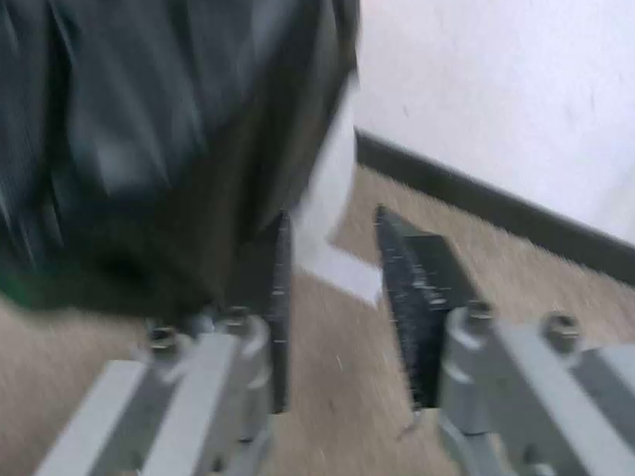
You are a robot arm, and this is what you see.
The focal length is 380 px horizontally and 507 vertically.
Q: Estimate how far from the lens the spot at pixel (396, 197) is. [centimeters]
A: Approximately 63.0 centimeters.
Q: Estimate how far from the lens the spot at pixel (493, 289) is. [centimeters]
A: Approximately 55.8 centimeters.
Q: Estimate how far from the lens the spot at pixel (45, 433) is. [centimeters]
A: Approximately 44.1 centimeters.
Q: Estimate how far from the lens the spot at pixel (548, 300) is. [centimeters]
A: Approximately 55.5 centimeters.
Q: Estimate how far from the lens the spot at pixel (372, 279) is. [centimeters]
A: Approximately 56.0 centimeters.
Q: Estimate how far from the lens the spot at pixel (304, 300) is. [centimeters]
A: Approximately 53.8 centimeters.
